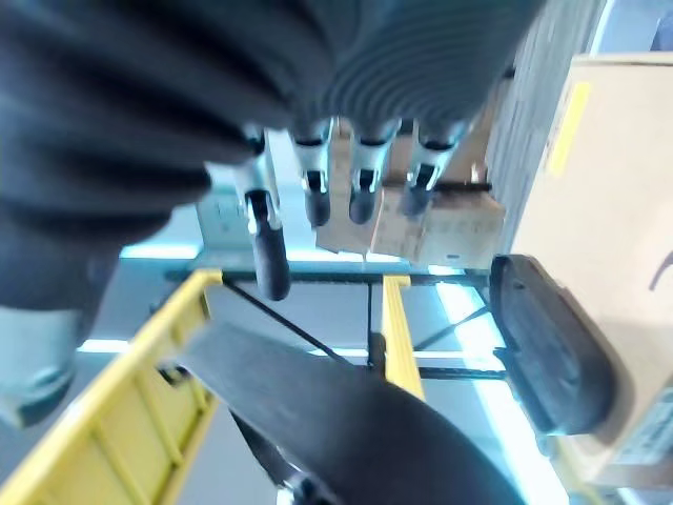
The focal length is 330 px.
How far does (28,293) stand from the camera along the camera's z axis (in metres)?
0.083

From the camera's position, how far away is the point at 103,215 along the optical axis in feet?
0.206

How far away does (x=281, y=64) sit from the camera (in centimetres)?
6.1

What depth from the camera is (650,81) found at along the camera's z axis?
29.9 cm

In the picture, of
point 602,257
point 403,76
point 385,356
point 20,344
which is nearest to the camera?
point 403,76

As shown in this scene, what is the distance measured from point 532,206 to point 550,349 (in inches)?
9.27

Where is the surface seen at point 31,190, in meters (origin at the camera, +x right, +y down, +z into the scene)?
(-0.049, -0.013, 0.056)

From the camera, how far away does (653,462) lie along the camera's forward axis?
1.101ft

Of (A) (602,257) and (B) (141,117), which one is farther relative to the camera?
(A) (602,257)

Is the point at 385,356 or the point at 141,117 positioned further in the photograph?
the point at 385,356

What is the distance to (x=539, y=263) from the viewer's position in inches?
19.41

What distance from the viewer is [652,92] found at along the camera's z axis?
11.76 inches

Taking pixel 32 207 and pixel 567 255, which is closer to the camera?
pixel 32 207

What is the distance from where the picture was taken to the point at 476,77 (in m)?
0.073

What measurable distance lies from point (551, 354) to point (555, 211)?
19.4cm

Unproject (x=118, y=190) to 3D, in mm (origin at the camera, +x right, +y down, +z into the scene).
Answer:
(-35, -13, 57)

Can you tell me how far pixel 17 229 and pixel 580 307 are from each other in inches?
19.27

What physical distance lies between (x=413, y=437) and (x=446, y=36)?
0.296 feet

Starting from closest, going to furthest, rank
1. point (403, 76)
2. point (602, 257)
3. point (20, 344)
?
1. point (403, 76)
2. point (20, 344)
3. point (602, 257)

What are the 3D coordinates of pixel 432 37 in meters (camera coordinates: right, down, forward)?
(0.021, -0.044, 0.063)

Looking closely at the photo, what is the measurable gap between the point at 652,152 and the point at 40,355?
459 millimetres

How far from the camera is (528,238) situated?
526 mm

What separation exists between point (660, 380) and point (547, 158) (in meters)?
0.320
